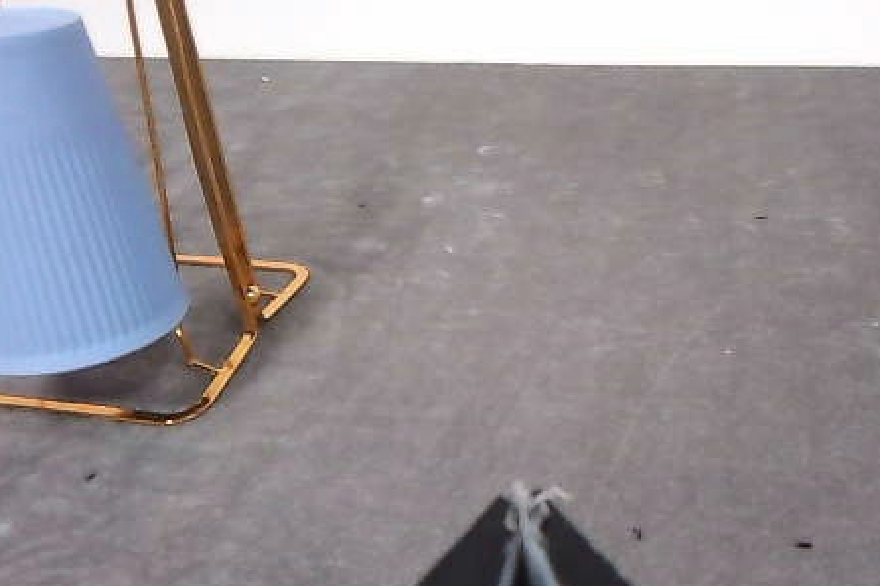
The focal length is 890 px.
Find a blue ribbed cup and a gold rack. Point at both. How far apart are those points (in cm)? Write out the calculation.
Blue ribbed cup: at (48, 249), depth ≈ 29.0 cm
Gold rack: at (259, 302), depth ≈ 41.5 cm
Difference across the image ≈ 3.2 cm
Depth difference = 41.5 - 29.0 = 12.5 cm
Total distance = √(difference across the image² + depth difference²) = √(3.2² + 12.5²) = 12.9 cm
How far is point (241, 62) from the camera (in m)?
0.756
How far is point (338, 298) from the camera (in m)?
0.423
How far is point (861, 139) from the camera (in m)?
0.574
